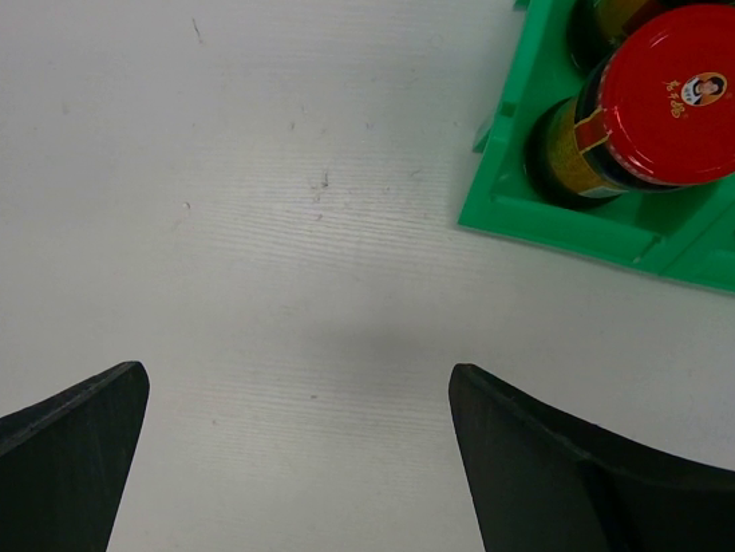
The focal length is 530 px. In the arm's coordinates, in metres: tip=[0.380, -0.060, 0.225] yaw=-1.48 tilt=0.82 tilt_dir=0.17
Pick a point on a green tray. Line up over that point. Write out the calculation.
Green tray: at (678, 235)
Going straight down, the gripper lands at: (335, 319)
Error right in the picture ≈ 0.185 m
Error up in the picture ≈ 0.052 m
Picture right, in the arm's axes = (cos(yaw), sin(yaw)) = (cos(-1.48), sin(-1.48)) = (0.091, -0.996)
Picture up, in the arm's axes = (-sin(yaw), cos(yaw)) = (0.996, 0.091)
Move = error right · picture right + error up · picture up = 0.185 · (0.091, -0.996) + 0.052 · (0.996, 0.091) = (0.069, -0.180) m
New position = tip + move = (0.380, -0.060) + (0.069, -0.180) = (0.449, -0.240) m
Distance to move = √(0.069² + (-0.180)²) = 0.193 m
Already lined up (within 0.02 m)? 0.193 ≥ 0.02, so no
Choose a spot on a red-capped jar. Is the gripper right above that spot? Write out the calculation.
Red-capped jar: at (658, 121)
Going straight down, the gripper lands at: (335, 319)
Error right in the picture ≈ 0.130 m
Error up in the picture ≈ 0.089 m
Picture right, in the arm's axes = (cos(yaw), sin(yaw)) = (cos(-1.48), sin(-1.48)) = (0.091, -0.996)
Picture up, in the arm's axes = (-sin(yaw), cos(yaw)) = (0.996, 0.091)
Move = error right · picture right + error up · picture up = 0.130 · (0.091, -0.996) + 0.089 · (0.996, 0.091) = (0.100, -0.121) m
New position = tip + move = (0.380, -0.060) + (0.100, -0.121) = (0.480, -0.181) m
Distance to move = √(0.100² + (-0.121)²) = 0.157 m
Lined up (within 0.02 m)? 0.157 ≥ 0.02, so no
